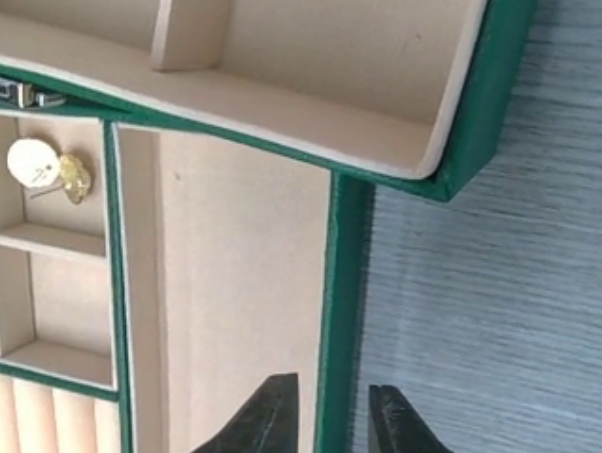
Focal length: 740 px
(1) How far back is pixel [89, 116] relative to pixel [133, 76], as seen by the camera in centimeters?
Solution: 3.0 cm
(2) How far back is pixel [121, 297] relative to pixel [499, 140], as seen by the camera in centimeters?
Solution: 2.9 cm
(3) How far back is pixel [16, 117] relative to pixel [523, 114], as seen by the camera in centimeters?
Solution: 5.1 cm
